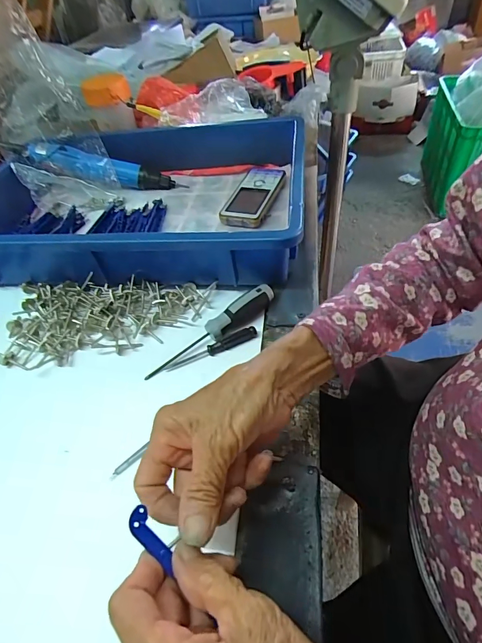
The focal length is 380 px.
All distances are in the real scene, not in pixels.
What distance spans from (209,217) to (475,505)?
0.424m

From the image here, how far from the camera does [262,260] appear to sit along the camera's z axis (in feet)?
1.305

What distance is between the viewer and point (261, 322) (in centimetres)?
37.7

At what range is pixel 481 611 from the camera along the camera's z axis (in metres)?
0.219

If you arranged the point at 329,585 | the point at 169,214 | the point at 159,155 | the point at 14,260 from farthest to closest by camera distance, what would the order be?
1. the point at 329,585
2. the point at 159,155
3. the point at 169,214
4. the point at 14,260

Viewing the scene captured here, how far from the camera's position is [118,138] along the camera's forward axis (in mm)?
574

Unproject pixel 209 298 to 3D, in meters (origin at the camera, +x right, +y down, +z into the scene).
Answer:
(-0.035, -0.025, 0.416)

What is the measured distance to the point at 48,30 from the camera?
52.73 inches

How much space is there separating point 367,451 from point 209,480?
212mm

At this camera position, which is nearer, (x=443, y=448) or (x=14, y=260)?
(x=443, y=448)

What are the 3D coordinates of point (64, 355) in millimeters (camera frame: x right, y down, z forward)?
(-177, 34, 376)

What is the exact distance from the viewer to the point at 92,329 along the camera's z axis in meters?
0.390

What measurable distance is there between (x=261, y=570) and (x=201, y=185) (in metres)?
0.512

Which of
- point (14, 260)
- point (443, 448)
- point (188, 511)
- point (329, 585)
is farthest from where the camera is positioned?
point (329, 585)

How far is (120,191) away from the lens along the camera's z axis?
578 mm

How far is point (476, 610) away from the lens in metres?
0.221

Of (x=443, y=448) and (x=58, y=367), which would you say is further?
(x=58, y=367)

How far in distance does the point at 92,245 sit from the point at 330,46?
0.519 metres

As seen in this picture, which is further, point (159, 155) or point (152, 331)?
point (159, 155)

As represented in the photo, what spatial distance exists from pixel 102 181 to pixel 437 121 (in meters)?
1.786

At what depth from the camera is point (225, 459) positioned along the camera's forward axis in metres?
0.206

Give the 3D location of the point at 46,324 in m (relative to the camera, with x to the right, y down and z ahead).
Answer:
(-0.206, 0.003, 0.398)

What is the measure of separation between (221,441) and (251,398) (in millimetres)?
29
